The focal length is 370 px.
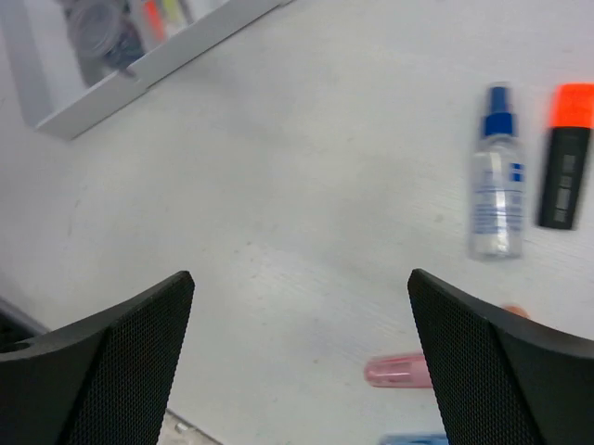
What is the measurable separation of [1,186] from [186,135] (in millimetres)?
281

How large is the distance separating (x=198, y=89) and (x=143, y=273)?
7.93 inches

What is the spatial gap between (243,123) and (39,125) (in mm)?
226

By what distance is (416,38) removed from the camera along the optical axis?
311mm

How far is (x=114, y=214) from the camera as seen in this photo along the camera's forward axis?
0.400 m

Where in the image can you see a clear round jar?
(97, 38)

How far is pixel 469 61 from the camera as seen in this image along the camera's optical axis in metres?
0.297

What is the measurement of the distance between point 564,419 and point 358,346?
0.841 ft

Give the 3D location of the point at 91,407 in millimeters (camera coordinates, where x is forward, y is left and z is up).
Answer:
(79, 46, -39)

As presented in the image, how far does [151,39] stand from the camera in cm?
38.0

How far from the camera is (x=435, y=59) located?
30.5cm

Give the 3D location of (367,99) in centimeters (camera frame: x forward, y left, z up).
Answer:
(32.1, -5.5, 11.3)

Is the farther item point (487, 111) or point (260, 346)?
point (260, 346)

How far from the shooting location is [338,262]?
319 mm

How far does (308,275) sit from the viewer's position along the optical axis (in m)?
0.327

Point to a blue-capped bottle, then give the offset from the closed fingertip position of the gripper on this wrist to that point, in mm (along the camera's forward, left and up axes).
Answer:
[497,190], offset (112, -140, 45)

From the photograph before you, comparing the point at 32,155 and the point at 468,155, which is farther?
the point at 32,155

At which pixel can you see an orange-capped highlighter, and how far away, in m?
[568, 167], 0.258 m

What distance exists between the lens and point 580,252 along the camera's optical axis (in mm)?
264

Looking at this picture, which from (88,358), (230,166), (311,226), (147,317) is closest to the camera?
(88,358)
